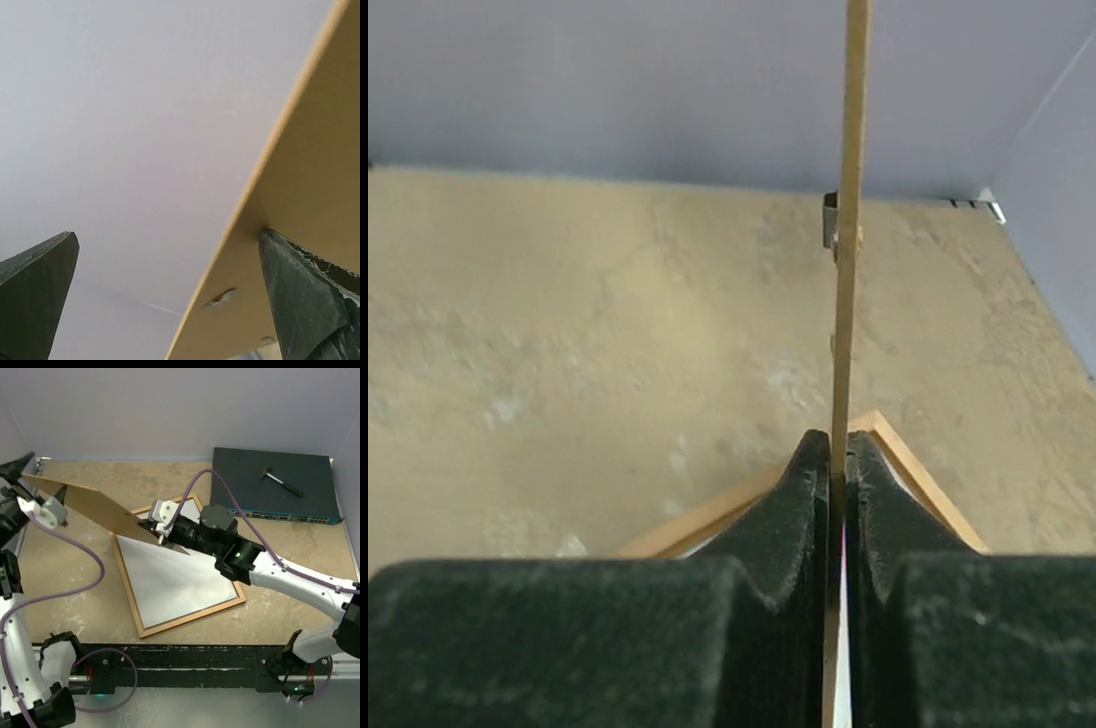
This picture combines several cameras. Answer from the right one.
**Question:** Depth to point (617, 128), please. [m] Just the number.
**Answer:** 0.643

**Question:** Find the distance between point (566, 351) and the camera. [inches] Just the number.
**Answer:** 20.3

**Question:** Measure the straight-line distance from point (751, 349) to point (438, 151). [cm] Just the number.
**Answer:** 33.0

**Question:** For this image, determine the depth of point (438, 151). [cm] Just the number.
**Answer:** 63.0

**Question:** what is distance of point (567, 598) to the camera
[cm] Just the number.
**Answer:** 3.5

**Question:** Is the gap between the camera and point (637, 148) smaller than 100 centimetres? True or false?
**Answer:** True

